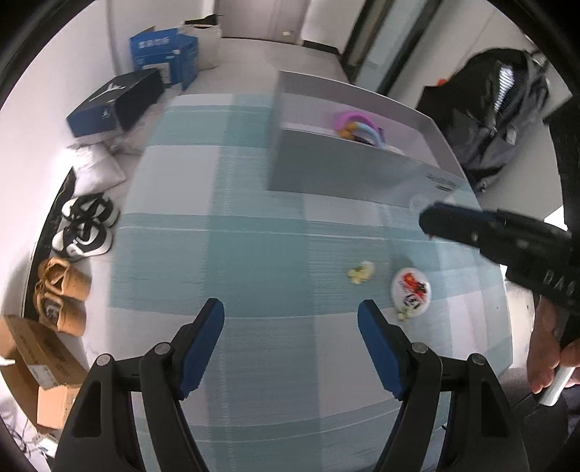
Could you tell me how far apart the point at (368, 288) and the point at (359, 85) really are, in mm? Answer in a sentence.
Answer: The 3D distance between the point at (368, 288) and the point at (359, 85) comes to 1338 mm.
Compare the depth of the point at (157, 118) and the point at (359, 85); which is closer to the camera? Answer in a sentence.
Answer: Measured from the camera, the closer of the point at (157, 118) and the point at (359, 85) is the point at (157, 118).
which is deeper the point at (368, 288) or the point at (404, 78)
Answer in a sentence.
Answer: Given the point at (368, 288) and the point at (404, 78), the farther one from the lens is the point at (404, 78).
